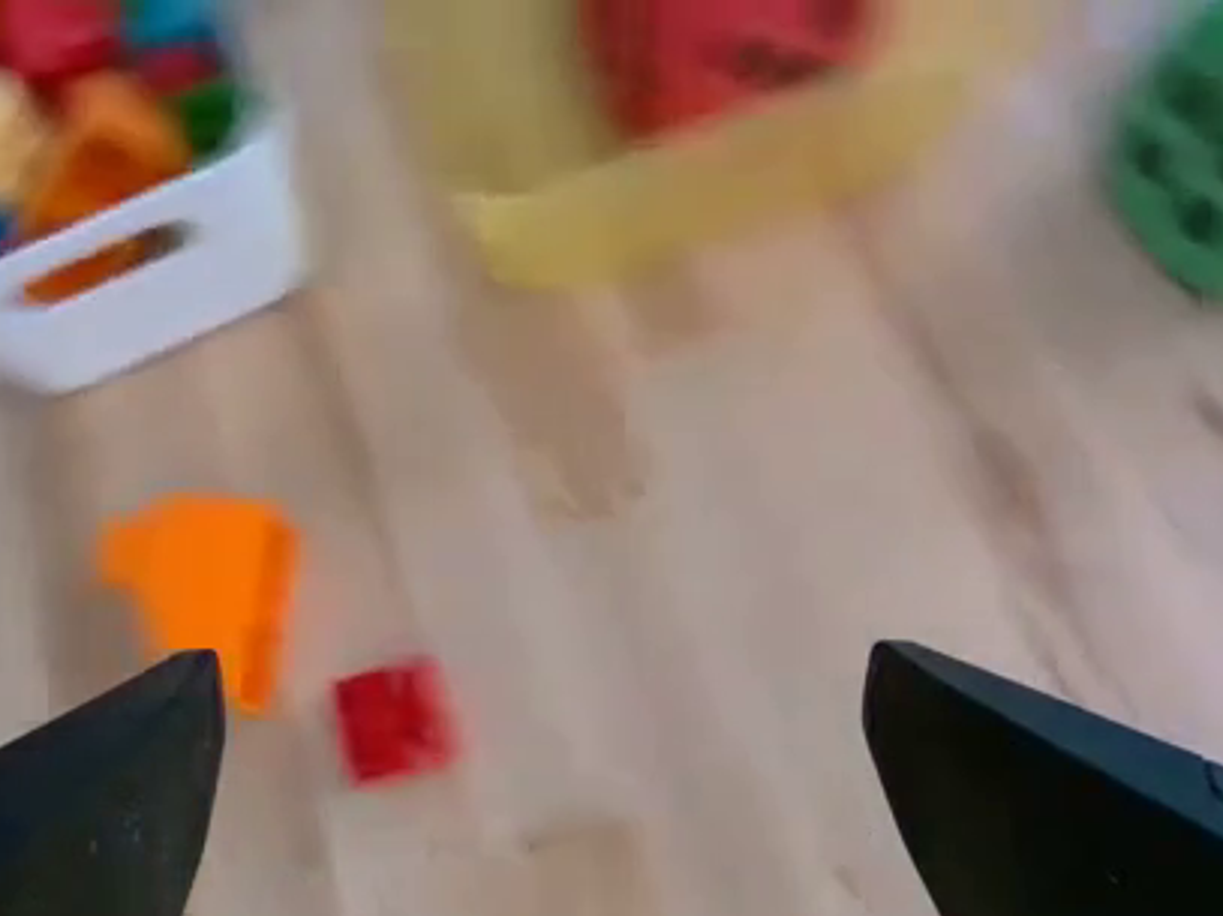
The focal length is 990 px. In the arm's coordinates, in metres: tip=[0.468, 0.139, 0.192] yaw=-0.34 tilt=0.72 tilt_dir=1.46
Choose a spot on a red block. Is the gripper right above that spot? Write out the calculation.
Red block: pixel (395, 722)
Going straight down, the gripper lands at: (638, 817)
Offset right in the picture ≈ -0.070 m
Offset up in the picture ≈ 0.026 m
Picture right, in the arm's axes = (cos(yaw), sin(yaw)) = (cos(-0.34), sin(-0.34)) = (0.943, -0.333)
Picture up, in the arm's axes = (-sin(yaw), cos(yaw)) = (0.333, 0.943)
Move = offset right × picture right + offset up × picture up = -0.070 × (0.943, -0.333) + 0.026 × (0.333, 0.943) = (-0.057, 0.048) m
Target = tip + move = (0.468, 0.139) + (-0.057, 0.048) = (0.411, 0.187) m
Distance to move = √((-0.057)² + 0.048²) = 0.075 m
Lined up (within 0.02 m)? 0.075 ≥ 0.02, so no
